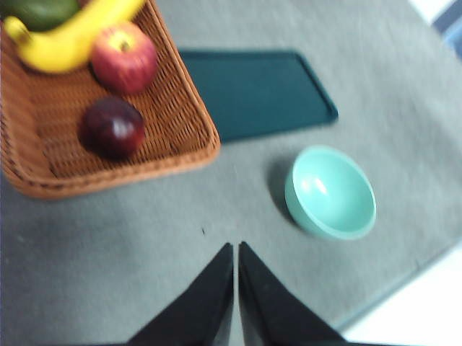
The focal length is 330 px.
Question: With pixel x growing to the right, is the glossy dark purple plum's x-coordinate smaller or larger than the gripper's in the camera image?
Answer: Smaller.

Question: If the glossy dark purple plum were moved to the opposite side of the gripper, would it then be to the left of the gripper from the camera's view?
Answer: No.

